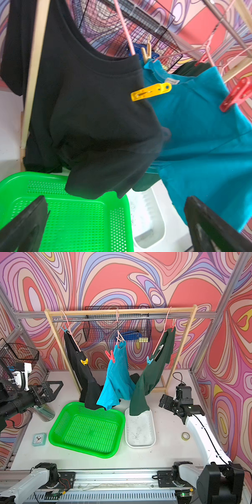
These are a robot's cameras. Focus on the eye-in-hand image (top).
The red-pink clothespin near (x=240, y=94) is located 21.5 cm from the end effector's fingertips.
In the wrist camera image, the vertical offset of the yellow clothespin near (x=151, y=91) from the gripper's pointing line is 4.0 cm up.
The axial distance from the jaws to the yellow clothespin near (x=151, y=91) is 12.2 cm.
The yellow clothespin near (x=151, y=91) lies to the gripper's right.
